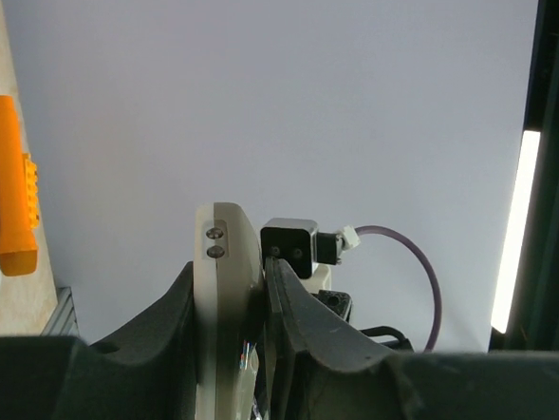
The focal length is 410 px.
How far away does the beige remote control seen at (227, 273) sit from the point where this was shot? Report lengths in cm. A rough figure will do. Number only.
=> 11
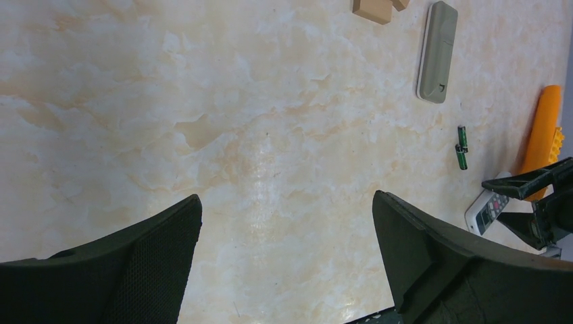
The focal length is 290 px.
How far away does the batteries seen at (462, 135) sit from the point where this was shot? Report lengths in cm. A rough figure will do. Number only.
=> 46
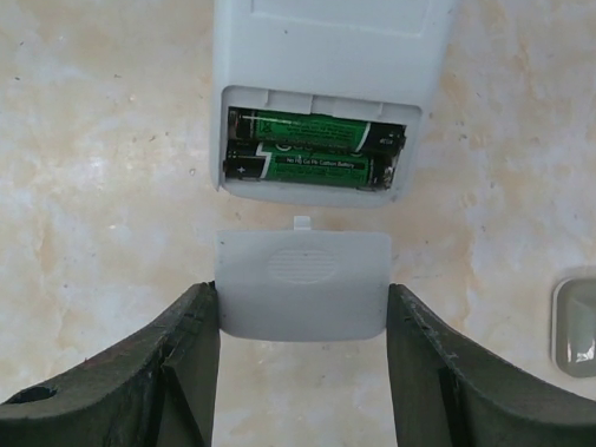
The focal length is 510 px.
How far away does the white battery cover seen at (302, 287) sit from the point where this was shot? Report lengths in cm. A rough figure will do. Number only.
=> 14
